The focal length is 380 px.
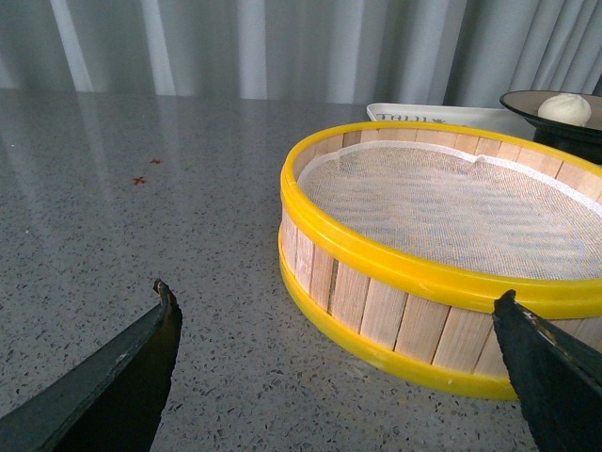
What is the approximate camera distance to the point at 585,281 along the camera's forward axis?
153mm

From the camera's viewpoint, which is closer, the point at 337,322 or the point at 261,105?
the point at 337,322

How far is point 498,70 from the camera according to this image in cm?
63.4

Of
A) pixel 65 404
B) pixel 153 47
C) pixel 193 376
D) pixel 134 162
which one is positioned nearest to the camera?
pixel 65 404

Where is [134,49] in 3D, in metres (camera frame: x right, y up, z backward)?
(-0.286, 0.314, -0.641)

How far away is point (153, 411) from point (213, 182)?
0.30 meters

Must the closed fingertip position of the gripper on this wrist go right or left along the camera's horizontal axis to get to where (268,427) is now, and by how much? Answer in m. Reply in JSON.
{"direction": "left", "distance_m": 0.023}

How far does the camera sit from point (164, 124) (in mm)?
520

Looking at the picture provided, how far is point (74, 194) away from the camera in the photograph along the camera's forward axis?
13.24 inches

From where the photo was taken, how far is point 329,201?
280 mm

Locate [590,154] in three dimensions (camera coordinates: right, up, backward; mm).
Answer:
(291, 77, -373)

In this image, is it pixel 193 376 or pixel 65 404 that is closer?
pixel 65 404

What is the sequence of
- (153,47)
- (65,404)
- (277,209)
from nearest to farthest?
(65,404), (277,209), (153,47)

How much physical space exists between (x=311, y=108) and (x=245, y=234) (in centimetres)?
41.1

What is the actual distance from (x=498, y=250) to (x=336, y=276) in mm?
118

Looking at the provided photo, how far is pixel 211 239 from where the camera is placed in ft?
0.93

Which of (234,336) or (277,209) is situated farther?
(277,209)

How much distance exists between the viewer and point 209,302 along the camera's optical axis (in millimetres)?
227

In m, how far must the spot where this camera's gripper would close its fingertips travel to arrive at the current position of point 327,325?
0.10

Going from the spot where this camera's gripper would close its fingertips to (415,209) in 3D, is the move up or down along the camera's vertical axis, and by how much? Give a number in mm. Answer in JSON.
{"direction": "up", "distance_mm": 38}

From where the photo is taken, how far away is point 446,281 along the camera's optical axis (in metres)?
0.15

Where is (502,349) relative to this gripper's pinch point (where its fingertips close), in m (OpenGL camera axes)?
(0.044, -0.009, 0.005)

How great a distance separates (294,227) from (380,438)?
0.359ft

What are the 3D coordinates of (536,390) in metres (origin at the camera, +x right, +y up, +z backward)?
(0.053, -0.036, -0.084)

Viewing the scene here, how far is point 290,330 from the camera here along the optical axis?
0.692 ft

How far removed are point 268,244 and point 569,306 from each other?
0.19m

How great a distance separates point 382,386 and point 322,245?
7.6cm
